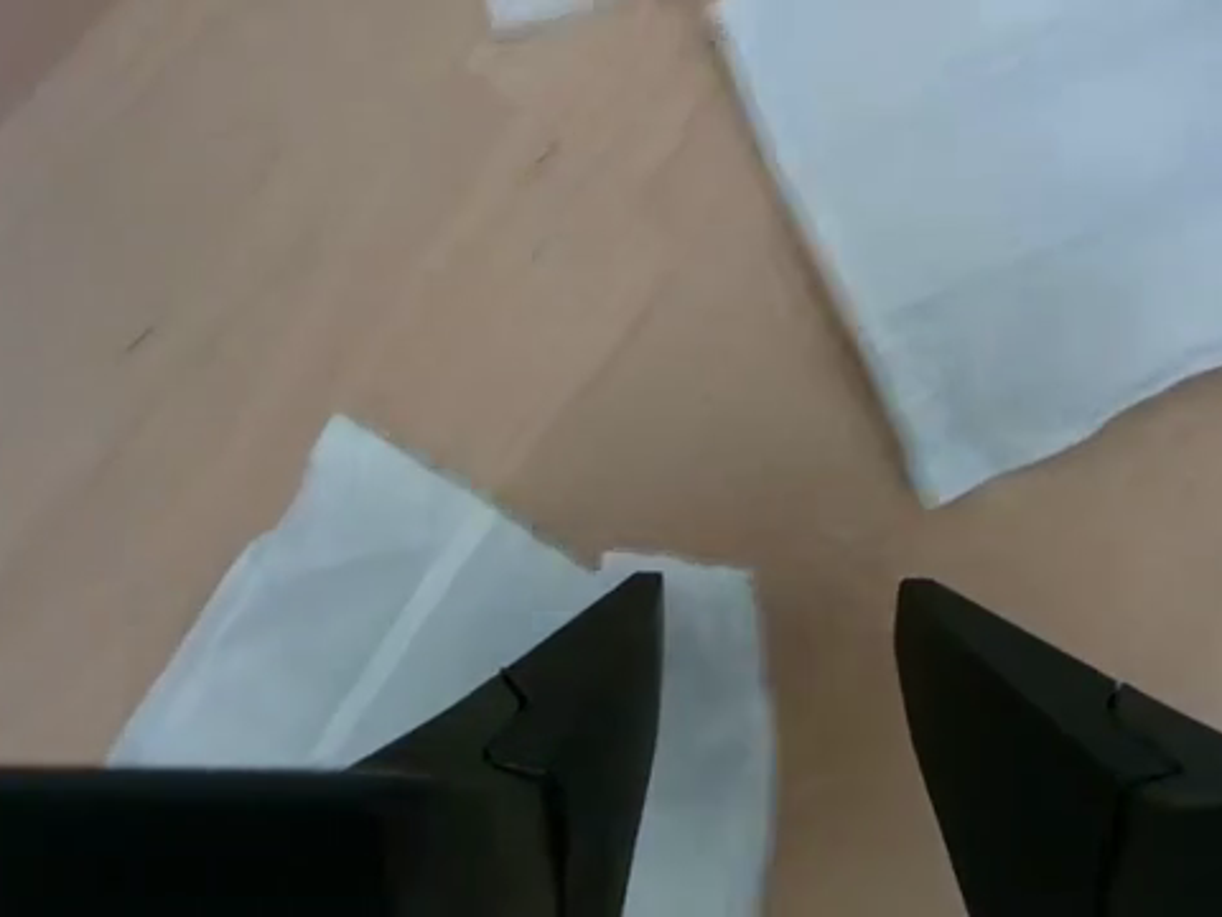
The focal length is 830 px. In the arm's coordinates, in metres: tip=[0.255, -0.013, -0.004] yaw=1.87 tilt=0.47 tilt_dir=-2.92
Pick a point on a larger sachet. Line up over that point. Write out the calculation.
Larger sachet: at (1078, 207)
Going straight down, the gripper lands at: (772, 607)
Error right in the image ~ 0.045 m
Error up in the image ~ 0.056 m
Image right, in the arm's axes = (cos(yaw), sin(yaw)) = (cos(1.87), sin(1.87)) = (-0.295, 0.956)
Image up, in the arm's axes = (-sin(yaw), cos(yaw)) = (-0.956, -0.295)
Move = error right * image right + error up * image up = 0.045 * (-0.295, 0.956) + 0.056 * (-0.956, -0.295) = (-0.067, 0.026) m
Goal = tip + move = (0.255, -0.013) + (-0.067, 0.026) = (0.188, 0.013) m
Distance to move = sqrt((-0.067)**2 + 0.026**2) = 0.072 m
Lined up before moving (within 0.02 m)? 0.072 >= 0.02, so no
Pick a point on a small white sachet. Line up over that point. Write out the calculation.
Small white sachet: at (390, 635)
Going straight down, the gripper lands at: (772, 607)
Error right in the image ~ -0.054 m
Error up in the image ~ -0.004 m
Image right, in the arm's axes = (cos(yaw), sin(yaw)) = (cos(1.87), sin(1.87)) = (-0.295, 0.956)
Image up, in the arm's axes = (-sin(yaw), cos(yaw)) = (-0.956, -0.295)
Move = error right * image right + error up * image up = -0.054 * (-0.295, 0.956) + (-0.004) * (-0.956, -0.295) = (0.020, -0.050) m
Goal = tip + move = (0.255, -0.013) + (0.020, -0.050) = (0.275, -0.063) m
Distance to move = sqrt(0.020**2 + (-0.050)**2) = 0.054 m
Lined up before moving (within 0.02 m)? 0.054 >= 0.02, so no
